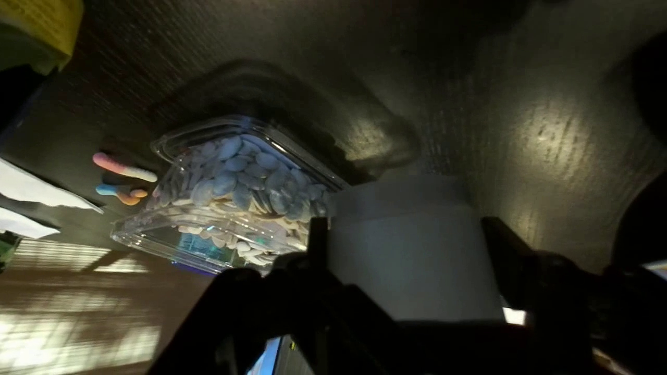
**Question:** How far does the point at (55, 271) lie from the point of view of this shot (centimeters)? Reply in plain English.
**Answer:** 259.8 centimetres, roughly.

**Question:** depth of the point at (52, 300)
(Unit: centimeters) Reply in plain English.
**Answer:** Approximately 257.7 centimetres.

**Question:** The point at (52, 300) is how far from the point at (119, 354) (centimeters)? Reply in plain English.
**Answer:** About 62.3 centimetres, straight-line.

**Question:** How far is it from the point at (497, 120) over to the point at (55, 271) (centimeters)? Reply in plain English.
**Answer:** Roughly 318.0 centimetres in a straight line.

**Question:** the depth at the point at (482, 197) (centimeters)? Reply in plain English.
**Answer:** Close to 26.4 centimetres.

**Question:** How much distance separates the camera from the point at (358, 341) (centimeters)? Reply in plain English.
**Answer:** I'd estimate 8.2 centimetres.

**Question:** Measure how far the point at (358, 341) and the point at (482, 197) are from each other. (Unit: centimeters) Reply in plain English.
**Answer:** I'd say 20.8 centimetres.

